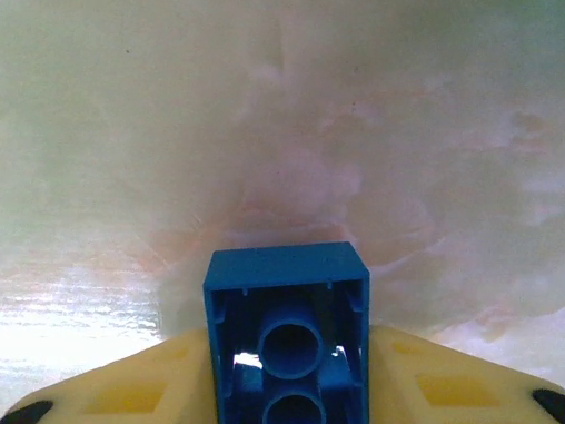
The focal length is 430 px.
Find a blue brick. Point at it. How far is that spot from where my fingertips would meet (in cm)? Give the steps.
Where the fingertips would meet: at (290, 348), depth ≈ 9.3 cm
Blue brick: at (285, 306), depth ≈ 8.4 cm
Ahead = object depth − fingertip depth = 8.4 − 9.3 = -0.9 cm
Right of the fingertips ≈ -0.1 cm
Down from the fingertips ≈ -1.2 cm
Distance = √(ahead² + right² + down²) = √((-0.9)² + (-0.1)² + (-1.2)²) = 1.5 cm
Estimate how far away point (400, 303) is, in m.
0.109
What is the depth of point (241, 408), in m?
0.091
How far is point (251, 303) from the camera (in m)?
0.089
